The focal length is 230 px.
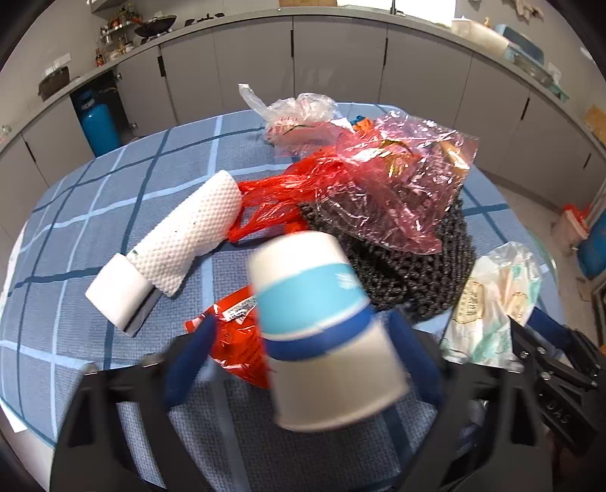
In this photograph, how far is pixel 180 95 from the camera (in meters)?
1.065

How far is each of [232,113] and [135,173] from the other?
206 mm

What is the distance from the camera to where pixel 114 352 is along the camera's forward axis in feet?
0.437

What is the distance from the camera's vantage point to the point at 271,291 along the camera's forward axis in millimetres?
105

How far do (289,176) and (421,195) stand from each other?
0.352 ft

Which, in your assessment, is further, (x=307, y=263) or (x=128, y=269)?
(x=128, y=269)

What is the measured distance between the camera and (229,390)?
0.127m

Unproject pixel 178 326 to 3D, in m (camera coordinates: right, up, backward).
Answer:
(-0.091, -0.059, -0.152)

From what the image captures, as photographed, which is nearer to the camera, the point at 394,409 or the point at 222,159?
the point at 394,409

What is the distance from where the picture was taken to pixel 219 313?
0.483 feet

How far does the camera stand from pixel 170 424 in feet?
0.140

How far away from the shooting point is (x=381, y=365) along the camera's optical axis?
0.258 ft

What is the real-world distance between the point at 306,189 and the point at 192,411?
185mm

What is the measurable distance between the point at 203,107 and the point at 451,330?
1512 millimetres

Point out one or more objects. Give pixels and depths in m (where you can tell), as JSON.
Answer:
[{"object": "black mesh mat", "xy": [409, 265]}, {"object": "white block", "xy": [118, 295], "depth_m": 0.138}, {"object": "white textured roll", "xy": [189, 231], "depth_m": 0.161}, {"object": "pink plastic bag", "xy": [394, 181], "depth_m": 0.145}, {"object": "clear bag", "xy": [298, 116]}, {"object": "blue checked tablecloth", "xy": [113, 181], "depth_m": 0.275}]

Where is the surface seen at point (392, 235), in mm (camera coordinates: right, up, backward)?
(58, 8, -140)

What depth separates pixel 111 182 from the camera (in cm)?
27.2
